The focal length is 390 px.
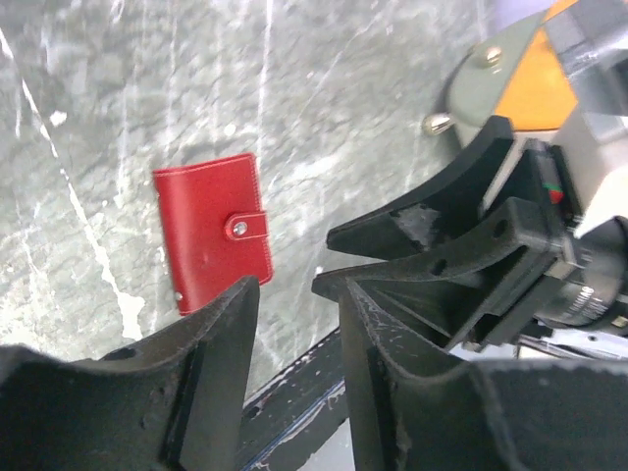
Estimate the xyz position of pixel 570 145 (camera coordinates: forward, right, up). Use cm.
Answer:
(15.9, 10.8, 3.9)

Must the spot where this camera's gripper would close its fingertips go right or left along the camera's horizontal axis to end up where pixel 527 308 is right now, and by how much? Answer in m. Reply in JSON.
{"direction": "right", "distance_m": 0.092}

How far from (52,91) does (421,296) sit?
0.758ft

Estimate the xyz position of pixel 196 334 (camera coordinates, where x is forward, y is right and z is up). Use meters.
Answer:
(0.088, -0.027, -0.022)

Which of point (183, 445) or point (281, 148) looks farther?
point (281, 148)

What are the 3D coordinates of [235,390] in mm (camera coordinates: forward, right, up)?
(108, -22, -43)

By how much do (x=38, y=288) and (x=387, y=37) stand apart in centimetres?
38.3

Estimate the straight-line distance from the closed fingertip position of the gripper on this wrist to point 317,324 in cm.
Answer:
25.0

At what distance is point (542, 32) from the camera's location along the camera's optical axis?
418mm

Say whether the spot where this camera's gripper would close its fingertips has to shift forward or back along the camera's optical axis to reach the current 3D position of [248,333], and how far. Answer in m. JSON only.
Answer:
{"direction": "back", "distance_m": 0.022}

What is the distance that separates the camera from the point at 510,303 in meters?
0.167

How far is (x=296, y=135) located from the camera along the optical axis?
337mm

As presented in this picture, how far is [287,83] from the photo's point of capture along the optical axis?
32.2 centimetres

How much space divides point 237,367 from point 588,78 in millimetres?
140

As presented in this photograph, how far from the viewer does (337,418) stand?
1.398 feet

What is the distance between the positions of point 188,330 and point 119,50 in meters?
0.217

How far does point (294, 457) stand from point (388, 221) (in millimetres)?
291

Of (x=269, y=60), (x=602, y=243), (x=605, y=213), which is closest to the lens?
(x=605, y=213)

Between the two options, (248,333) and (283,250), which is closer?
(248,333)

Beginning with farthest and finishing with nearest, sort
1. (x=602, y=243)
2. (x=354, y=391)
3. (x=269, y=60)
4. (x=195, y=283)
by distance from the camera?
(x=269, y=60), (x=195, y=283), (x=602, y=243), (x=354, y=391)

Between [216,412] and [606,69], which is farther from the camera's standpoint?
[606,69]

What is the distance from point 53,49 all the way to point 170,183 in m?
0.094

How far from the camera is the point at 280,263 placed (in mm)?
345

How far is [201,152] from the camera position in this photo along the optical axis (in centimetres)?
27.9

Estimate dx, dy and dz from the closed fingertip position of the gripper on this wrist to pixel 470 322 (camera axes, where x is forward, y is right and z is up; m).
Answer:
(0.029, 0.072, -0.020)

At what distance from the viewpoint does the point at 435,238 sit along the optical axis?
0.223 m

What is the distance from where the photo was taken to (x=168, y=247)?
26.4 centimetres
